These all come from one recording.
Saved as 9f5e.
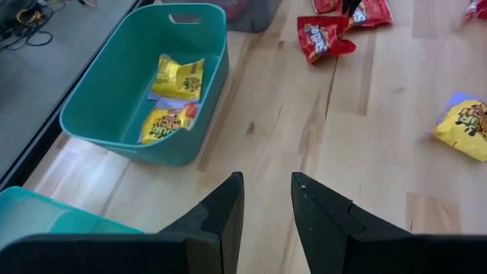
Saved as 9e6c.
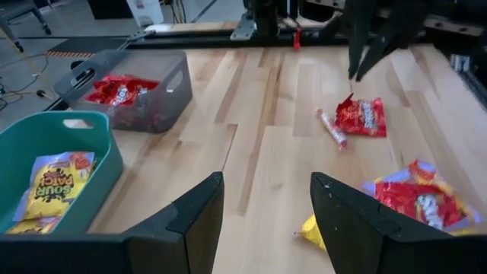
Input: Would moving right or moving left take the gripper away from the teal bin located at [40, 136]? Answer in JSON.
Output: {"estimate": "right"}
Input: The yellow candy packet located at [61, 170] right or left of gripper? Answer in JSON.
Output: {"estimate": "left"}
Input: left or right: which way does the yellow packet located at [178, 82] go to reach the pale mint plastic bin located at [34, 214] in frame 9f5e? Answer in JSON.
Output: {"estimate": "left"}
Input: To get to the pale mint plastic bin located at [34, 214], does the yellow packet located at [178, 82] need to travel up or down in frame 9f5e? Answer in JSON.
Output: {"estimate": "down"}
